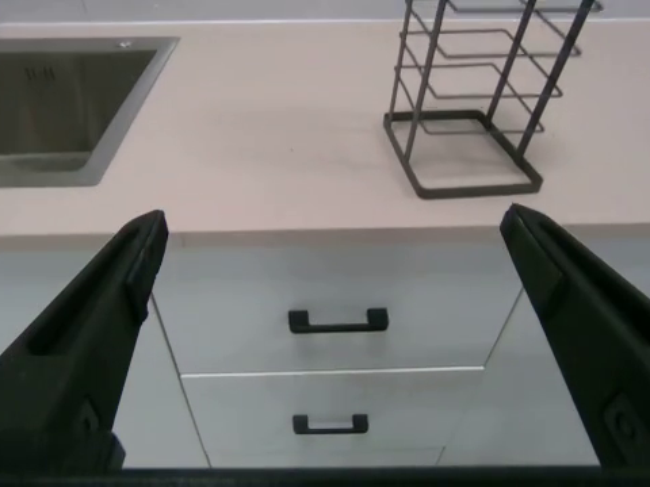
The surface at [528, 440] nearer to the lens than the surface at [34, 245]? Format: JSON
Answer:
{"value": false}
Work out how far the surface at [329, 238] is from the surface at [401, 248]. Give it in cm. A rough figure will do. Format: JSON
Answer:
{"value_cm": 6}
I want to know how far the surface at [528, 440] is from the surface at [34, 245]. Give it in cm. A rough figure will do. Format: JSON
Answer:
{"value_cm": 65}
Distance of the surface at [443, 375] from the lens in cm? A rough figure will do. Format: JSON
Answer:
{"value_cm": 50}
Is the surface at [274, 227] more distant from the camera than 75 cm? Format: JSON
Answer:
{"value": false}
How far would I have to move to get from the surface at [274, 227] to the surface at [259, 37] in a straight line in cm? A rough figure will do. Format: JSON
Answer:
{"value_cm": 42}
